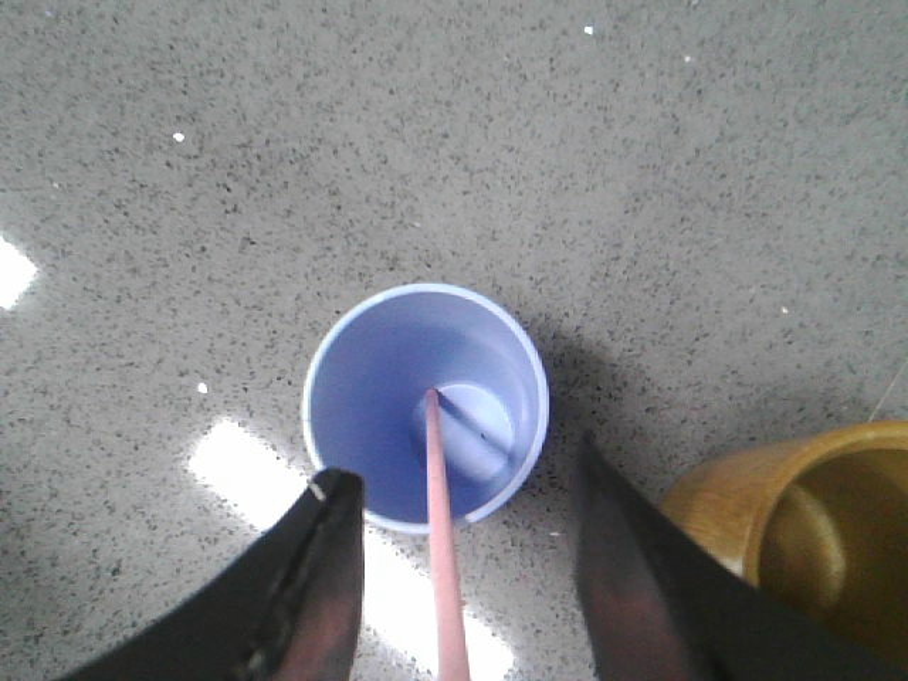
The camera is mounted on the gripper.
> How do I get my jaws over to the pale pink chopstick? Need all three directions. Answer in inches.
0.2 to the left, 1.6 down, 1.3 forward
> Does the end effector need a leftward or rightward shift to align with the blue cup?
left
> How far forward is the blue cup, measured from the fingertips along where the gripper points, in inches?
5.8
